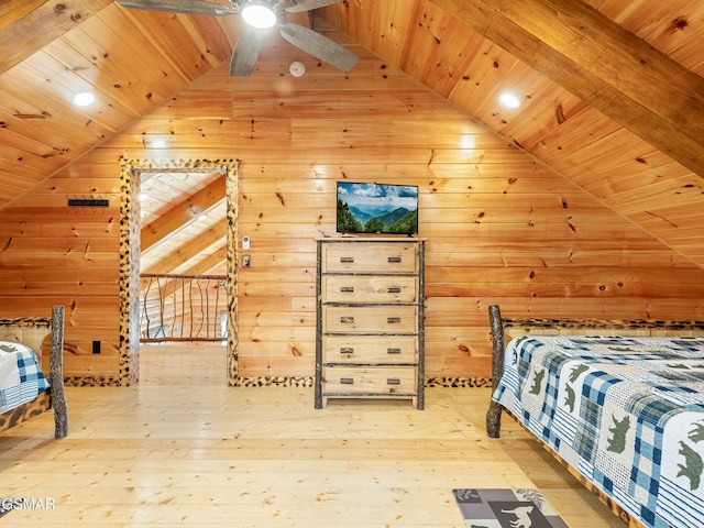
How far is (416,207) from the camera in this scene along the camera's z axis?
11.3ft

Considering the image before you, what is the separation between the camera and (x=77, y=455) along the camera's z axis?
2.23 m

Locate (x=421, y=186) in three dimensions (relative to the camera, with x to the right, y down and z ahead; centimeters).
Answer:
(62, -69, 352)

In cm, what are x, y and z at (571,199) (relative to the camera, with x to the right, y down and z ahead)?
(194, -57, 350)

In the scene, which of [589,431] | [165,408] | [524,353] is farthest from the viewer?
[165,408]

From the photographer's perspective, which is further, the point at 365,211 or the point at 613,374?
the point at 365,211

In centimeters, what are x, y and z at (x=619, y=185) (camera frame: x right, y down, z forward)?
(206, -60, 304)

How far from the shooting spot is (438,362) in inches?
140

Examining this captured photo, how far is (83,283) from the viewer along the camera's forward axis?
11.5 feet

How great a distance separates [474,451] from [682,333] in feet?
4.84

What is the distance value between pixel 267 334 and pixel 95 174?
6.88ft

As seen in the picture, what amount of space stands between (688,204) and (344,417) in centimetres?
279

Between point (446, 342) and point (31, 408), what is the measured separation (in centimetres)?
297

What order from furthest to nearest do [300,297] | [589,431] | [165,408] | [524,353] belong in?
[300,297] > [165,408] > [524,353] > [589,431]

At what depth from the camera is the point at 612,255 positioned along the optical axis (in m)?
3.50

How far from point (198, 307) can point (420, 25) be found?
21.9 ft

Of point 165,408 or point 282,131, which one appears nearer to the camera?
point 165,408

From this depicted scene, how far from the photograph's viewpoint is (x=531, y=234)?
3.53 metres

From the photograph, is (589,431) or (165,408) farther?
(165,408)

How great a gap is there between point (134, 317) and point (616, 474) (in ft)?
12.1

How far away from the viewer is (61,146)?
325cm

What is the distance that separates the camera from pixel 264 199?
3.54m

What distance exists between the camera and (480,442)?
2418 millimetres
